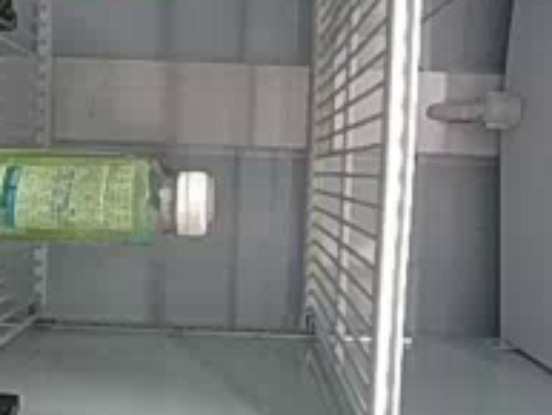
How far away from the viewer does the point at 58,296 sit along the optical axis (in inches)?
25.86

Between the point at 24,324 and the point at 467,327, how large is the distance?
0.455 meters

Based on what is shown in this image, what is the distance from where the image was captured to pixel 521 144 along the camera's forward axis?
0.602 meters

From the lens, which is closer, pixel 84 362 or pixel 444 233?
pixel 84 362

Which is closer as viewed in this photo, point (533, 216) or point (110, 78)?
point (533, 216)

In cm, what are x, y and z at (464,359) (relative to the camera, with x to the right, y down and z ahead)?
(17.2, 13.9, 57.8)

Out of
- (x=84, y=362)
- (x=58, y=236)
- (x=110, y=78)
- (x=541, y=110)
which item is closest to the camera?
(x=58, y=236)

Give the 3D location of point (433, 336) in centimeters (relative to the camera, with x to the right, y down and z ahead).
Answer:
(16.4, 13.6, 66.1)

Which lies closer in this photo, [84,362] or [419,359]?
[84,362]

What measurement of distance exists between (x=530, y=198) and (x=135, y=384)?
1.281 feet

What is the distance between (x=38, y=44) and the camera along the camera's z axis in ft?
2.018

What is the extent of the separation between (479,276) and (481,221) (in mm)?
58

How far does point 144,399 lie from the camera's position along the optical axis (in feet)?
1.425

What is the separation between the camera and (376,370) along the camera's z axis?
12.36 inches

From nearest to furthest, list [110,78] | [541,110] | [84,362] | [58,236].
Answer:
[58,236] → [84,362] → [541,110] → [110,78]

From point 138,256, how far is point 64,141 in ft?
0.469

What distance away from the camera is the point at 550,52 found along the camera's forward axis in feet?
1.833

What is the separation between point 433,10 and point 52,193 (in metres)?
0.457

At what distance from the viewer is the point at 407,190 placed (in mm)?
308

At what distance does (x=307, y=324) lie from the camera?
0.631m

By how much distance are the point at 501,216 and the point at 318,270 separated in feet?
0.644

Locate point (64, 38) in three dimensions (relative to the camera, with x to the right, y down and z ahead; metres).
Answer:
(-0.221, -0.176, 0.635)

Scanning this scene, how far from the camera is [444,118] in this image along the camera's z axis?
0.639 m
